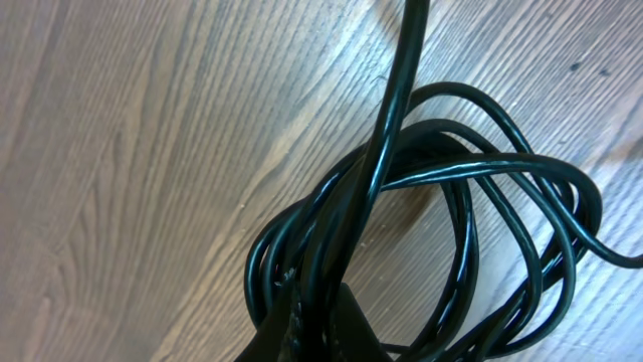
Need depth of the surface at <142, 30> from the camera. In millimeters, please. Tell me briefly.
Approximately 246 mm.

Which object, the surface at <219, 46> or the surface at <31, 136>, has more distance to the camera? Answer in a sentence.
The surface at <31, 136> lies farther out.

Please tell me the depth of the surface at <393, 269> as seen from the camera. In millimeters, please. Answer in a sentence.
It's about 231 mm away.

I need to know which is nearer the camera, the surface at <573, 307> or the surface at <239, 270>. Answer in a sentence.
Pretty sure it's the surface at <573, 307>.

What's the z-distance of the surface at <196, 61> from the camera? In millimeters, please. Answer in a sentence.
The surface at <196, 61> sits about 240 mm away.

How far is it from the surface at <573, 307> over to the surface at <239, 270>? In millimeters, please. Tell me briefly.
234 mm

